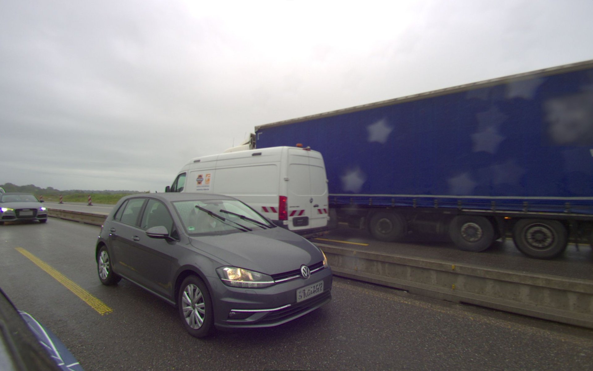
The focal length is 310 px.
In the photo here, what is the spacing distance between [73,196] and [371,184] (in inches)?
3018

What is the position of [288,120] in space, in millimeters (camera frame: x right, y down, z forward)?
(-118, -2300, 11329)

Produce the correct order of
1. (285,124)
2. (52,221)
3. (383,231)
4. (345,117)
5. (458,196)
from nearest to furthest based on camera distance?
(383,231) < (458,196) < (345,117) < (285,124) < (52,221)

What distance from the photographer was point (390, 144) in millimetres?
8711

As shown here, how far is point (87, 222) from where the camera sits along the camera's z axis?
14.3 metres

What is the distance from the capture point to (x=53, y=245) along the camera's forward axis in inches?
332

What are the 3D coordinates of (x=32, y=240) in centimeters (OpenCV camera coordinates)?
(-800, 167, 950)

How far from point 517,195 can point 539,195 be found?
374 mm

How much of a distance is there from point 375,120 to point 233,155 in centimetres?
425

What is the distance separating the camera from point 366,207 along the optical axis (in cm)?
641

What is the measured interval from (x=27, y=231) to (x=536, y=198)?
16265 mm

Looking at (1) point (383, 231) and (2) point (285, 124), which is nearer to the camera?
(1) point (383, 231)

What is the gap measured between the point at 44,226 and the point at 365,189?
14.7 metres

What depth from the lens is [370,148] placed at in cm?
691

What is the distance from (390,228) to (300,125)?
5727mm

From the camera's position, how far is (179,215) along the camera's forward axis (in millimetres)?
4146

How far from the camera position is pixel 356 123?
9.45 meters

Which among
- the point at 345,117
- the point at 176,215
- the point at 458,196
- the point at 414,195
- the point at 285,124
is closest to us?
the point at 176,215

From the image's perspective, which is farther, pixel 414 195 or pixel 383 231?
pixel 414 195

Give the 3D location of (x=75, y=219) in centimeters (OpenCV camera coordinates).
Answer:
(-1092, 172, 1556)

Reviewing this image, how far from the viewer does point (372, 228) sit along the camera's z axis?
6.60 m

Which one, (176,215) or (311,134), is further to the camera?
(311,134)

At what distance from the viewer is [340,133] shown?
9843 mm
